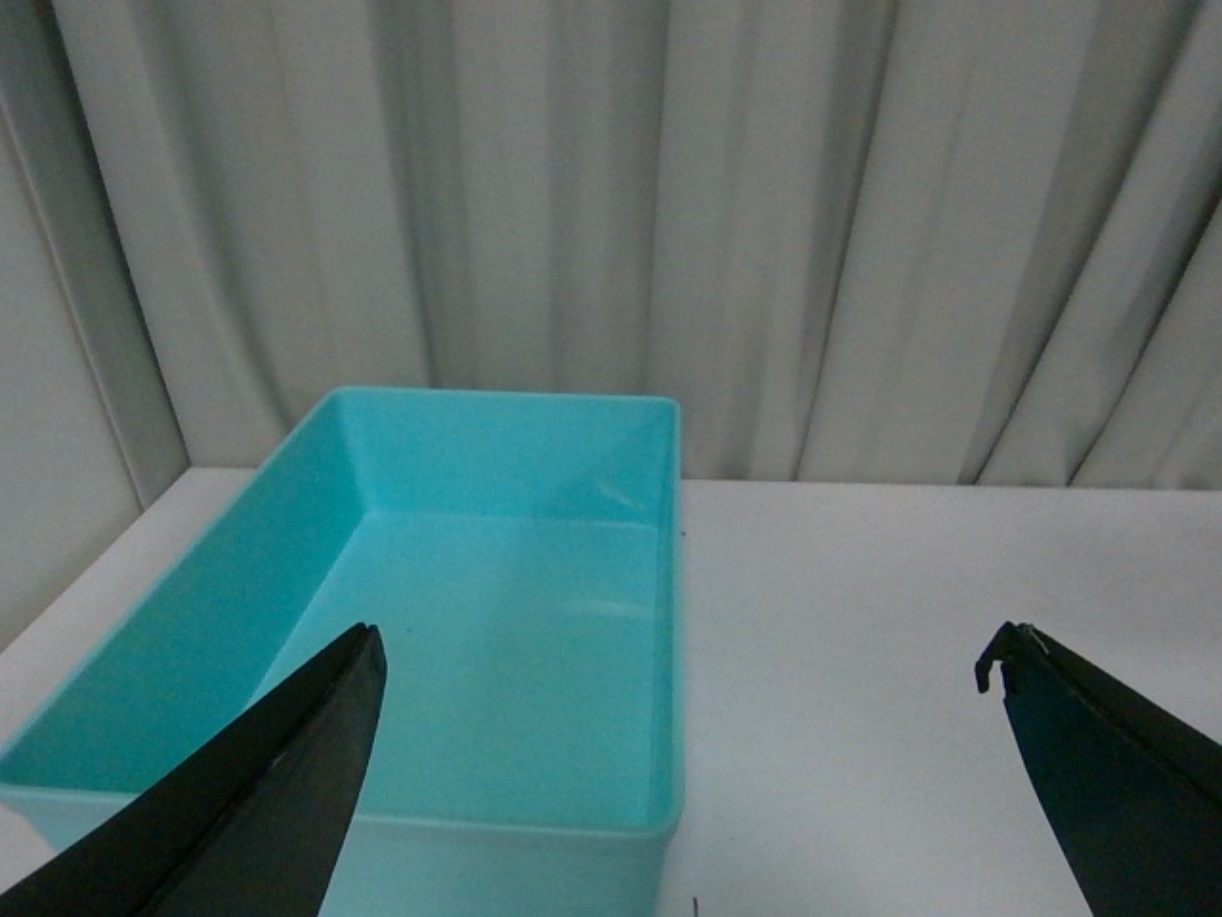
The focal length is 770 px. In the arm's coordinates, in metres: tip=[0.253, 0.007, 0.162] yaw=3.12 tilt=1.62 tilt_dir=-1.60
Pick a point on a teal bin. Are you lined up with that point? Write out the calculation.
Teal bin: at (231, 575)
Spot straight below the gripper: below the picture
Offset right in the picture ≈ -0.201 m
Offset up in the picture ≈ 0.247 m
Picture right, in the arm's axes = (cos(yaw), sin(yaw)) = (cos(3.12), sin(3.12)) = (-1.000, 0.022)
Picture up, in the arm's axes = (-sin(yaw), cos(yaw)) = (-0.022, -1.000)
Move = offset right × picture right + offset up × picture up = -0.201 × (-1.000, 0.022) + 0.247 × (-0.022, -1.000) = (0.196, -0.251) m
Goal = tip + move = (0.253, 0.007) + (0.196, -0.251) = (0.449, -0.244) m
Length of the move = √(0.196² + (-0.251)²) = 0.318 m
Lined up (within 0.02 m)? 0.318 ≥ 0.02, so no
